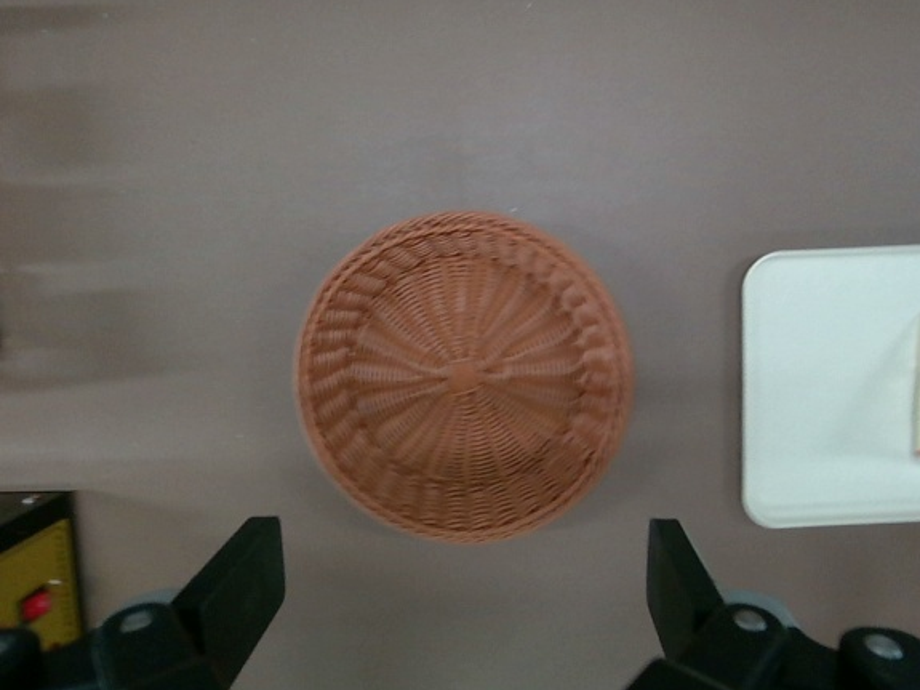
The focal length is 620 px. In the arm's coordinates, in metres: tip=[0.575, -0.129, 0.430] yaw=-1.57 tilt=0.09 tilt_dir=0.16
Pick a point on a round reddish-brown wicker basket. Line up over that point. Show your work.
Round reddish-brown wicker basket: at (464, 367)
Going straight down, the gripper lands at: (507, 351)
Gap right in the picture ~ -0.040 m
Gap up in the picture ~ -0.015 m
Picture right, in the arm's axes = (cos(yaw), sin(yaw)) = (cos(-1.57), sin(-1.57)) = (0.001, -1.000)
Picture up, in the arm's axes = (-sin(yaw), cos(yaw)) = (1.000, 0.001)
Move = gap right * picture right + gap up * picture up = -0.040 * (0.001, -1.000) + (-0.015) * (1.000, 0.001) = (-0.015, 0.040) m
Goal = tip + move = (0.575, -0.129) + (-0.015, 0.040) = (0.560, -0.089) m
Length of the move = sqrt((-0.015)**2 + 0.040**2) = 0.043 m
Lined up before moving (within 0.02 m)? 0.043 >= 0.02, so no
